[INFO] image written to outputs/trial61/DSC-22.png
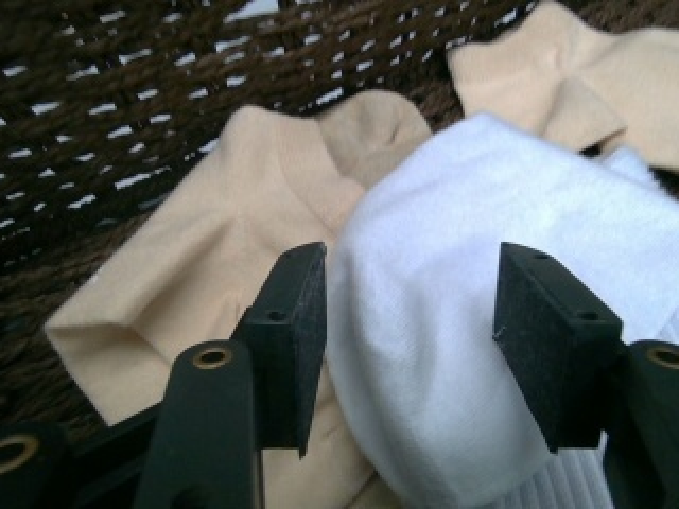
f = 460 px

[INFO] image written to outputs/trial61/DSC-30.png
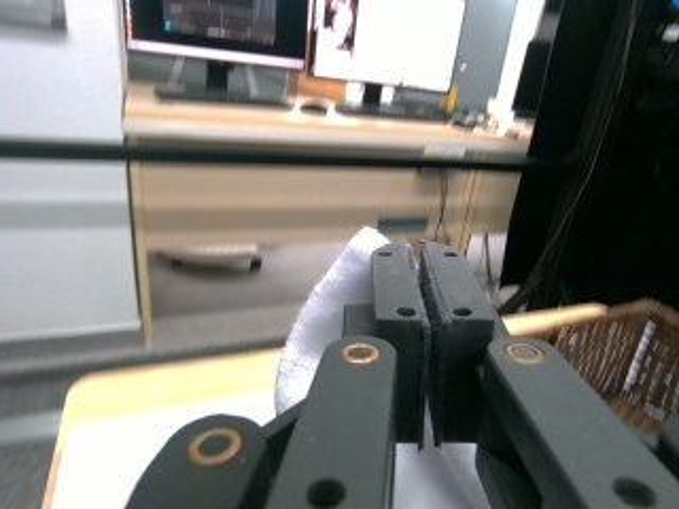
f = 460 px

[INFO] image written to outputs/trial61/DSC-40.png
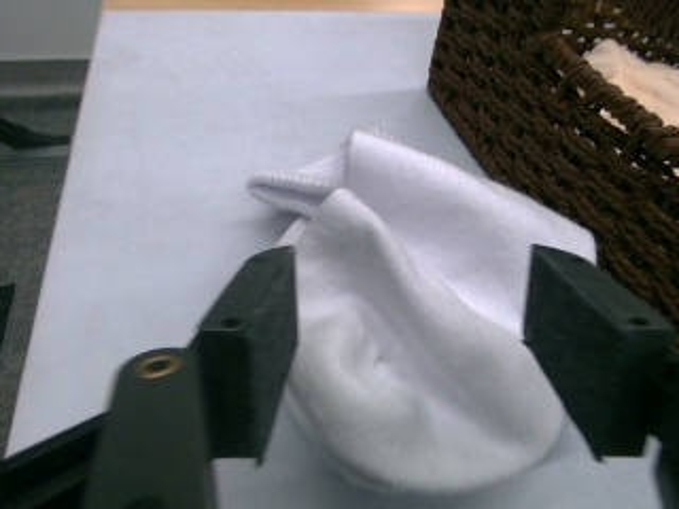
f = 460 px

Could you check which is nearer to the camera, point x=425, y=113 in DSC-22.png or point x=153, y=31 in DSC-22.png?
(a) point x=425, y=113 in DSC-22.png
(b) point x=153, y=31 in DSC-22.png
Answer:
(b) point x=153, y=31 in DSC-22.png
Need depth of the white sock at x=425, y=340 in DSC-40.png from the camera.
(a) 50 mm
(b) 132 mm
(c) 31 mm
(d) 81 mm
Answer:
(b) 132 mm
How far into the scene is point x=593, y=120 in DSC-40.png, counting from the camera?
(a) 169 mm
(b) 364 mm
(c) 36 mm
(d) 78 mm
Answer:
(a) 169 mm
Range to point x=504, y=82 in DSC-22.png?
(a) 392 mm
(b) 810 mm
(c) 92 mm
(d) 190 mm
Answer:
(d) 190 mm
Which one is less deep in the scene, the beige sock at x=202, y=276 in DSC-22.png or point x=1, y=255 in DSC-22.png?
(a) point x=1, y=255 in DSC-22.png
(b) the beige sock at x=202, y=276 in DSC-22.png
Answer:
(b) the beige sock at x=202, y=276 in DSC-22.png
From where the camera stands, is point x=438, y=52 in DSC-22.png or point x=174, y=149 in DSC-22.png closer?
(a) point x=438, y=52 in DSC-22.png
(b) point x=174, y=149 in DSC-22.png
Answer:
(b) point x=174, y=149 in DSC-22.png
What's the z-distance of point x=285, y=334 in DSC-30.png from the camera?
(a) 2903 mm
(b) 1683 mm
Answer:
(b) 1683 mm
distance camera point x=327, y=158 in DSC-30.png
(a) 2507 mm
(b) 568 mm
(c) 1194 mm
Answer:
(c) 1194 mm
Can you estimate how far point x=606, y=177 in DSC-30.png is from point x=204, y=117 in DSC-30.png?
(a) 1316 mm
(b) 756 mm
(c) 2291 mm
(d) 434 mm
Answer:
(a) 1316 mm
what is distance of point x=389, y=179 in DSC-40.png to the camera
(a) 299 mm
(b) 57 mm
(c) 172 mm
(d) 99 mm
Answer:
(c) 172 mm
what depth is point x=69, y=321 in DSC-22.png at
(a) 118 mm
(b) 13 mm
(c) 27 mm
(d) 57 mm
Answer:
(a) 118 mm
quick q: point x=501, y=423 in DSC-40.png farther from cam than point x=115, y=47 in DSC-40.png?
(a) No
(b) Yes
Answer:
(a) No
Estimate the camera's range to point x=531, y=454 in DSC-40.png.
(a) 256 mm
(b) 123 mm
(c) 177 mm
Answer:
(b) 123 mm
